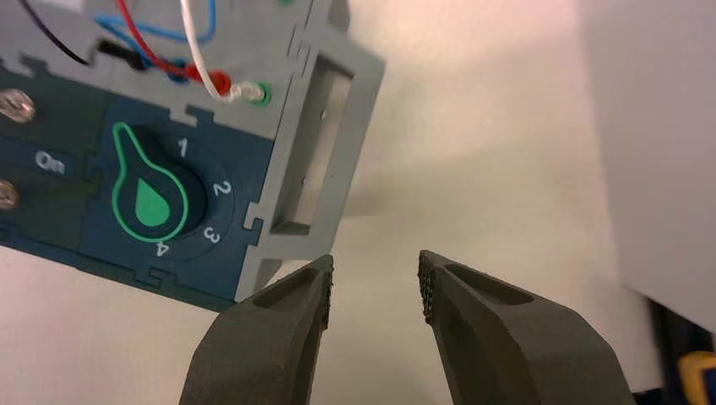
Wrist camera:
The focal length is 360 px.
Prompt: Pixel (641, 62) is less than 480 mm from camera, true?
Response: Yes

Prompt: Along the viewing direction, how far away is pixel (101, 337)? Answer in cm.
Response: 31.6 cm

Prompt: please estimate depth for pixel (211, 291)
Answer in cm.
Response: 21.5 cm

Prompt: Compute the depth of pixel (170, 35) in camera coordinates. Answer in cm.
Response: 19.7 cm

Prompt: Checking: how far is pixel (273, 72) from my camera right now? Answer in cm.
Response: 19.7 cm

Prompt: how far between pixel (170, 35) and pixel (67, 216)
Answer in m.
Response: 0.124 m

